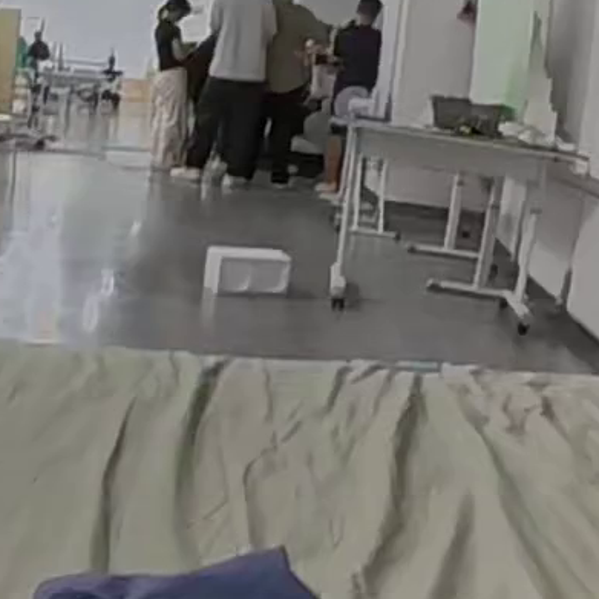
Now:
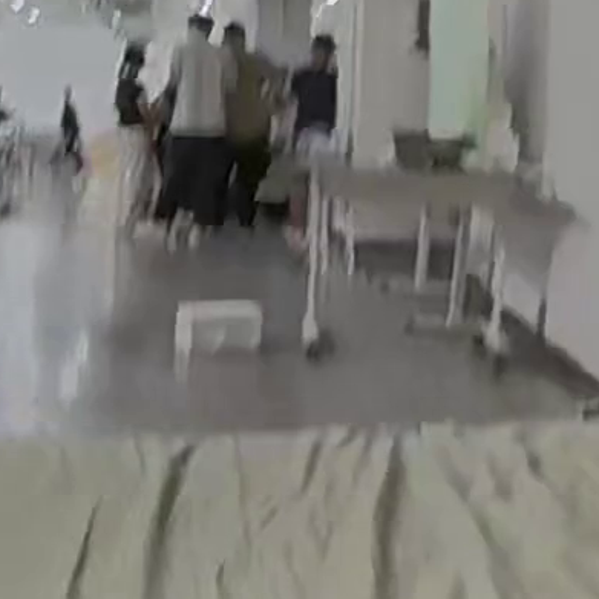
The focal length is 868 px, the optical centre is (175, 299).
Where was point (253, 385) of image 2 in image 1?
[279, 325]
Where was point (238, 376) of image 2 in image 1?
[264, 316]
